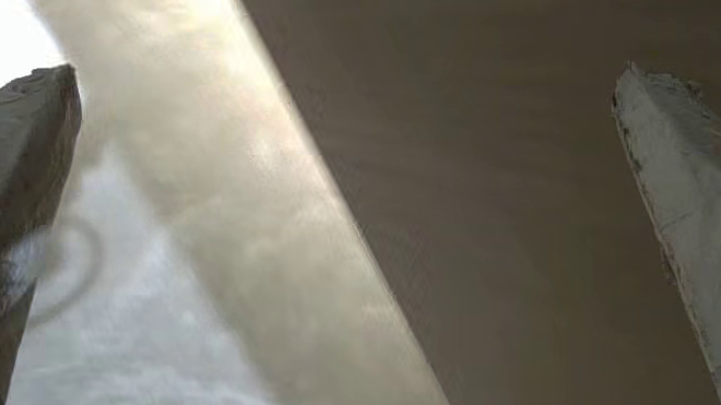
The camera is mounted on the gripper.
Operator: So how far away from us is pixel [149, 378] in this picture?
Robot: ~537 mm
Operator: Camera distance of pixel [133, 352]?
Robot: ~527 mm
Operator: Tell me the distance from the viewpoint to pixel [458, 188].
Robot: ~255 mm
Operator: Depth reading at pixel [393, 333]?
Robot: ~644 mm
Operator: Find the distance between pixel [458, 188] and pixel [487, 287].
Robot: ~48 mm
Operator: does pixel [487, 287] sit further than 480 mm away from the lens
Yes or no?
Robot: no
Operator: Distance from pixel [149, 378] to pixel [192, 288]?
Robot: ~74 mm
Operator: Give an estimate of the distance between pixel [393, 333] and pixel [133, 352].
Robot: ~230 mm
